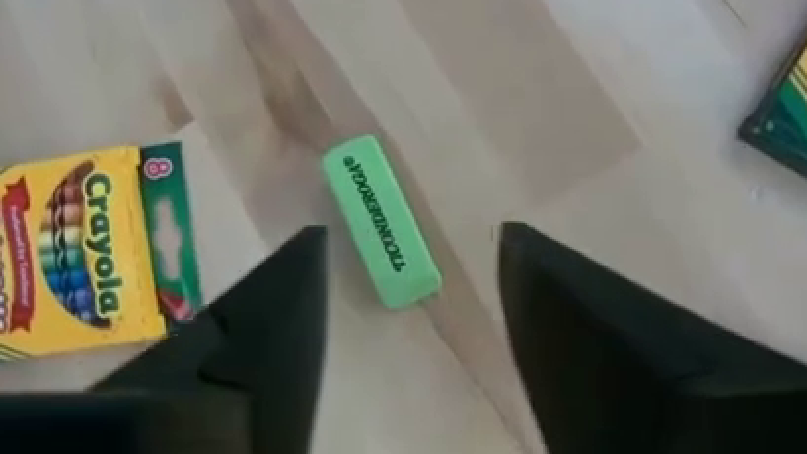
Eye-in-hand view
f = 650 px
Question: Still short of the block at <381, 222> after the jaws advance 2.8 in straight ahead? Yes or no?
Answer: yes

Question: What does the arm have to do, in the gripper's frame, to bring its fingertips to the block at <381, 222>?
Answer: left by 0.2 in, down by 1.7 in and forward by 4.0 in

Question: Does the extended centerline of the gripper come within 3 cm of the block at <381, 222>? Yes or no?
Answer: no

